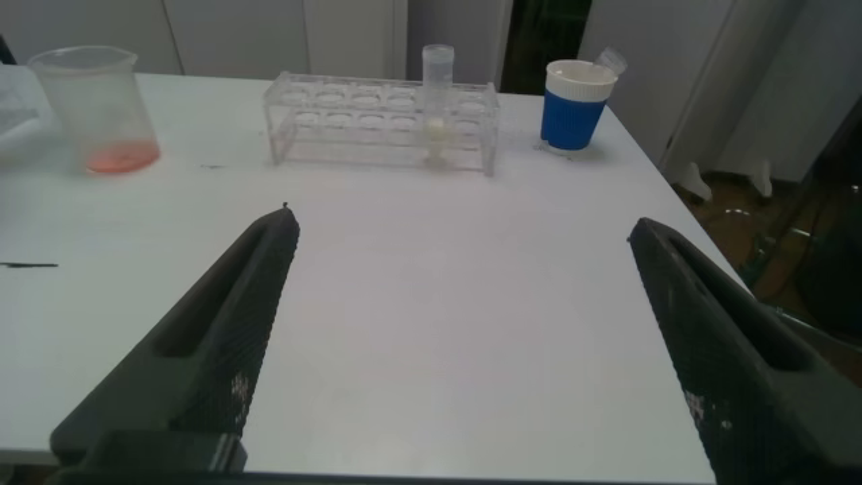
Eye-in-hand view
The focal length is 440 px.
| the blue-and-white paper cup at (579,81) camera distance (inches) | 18.1 |
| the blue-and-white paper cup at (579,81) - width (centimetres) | 6.3 |
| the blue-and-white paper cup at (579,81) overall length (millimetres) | 101 |
